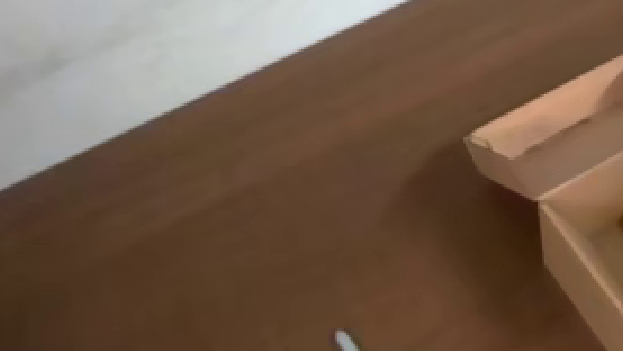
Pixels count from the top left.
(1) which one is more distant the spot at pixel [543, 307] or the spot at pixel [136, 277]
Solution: spot at pixel [136, 277]
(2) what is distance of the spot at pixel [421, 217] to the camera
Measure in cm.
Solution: 67.3
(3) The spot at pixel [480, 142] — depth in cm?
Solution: 64.9
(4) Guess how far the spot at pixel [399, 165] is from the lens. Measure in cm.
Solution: 71.3
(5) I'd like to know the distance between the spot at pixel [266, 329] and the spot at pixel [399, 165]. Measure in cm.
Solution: 19.9
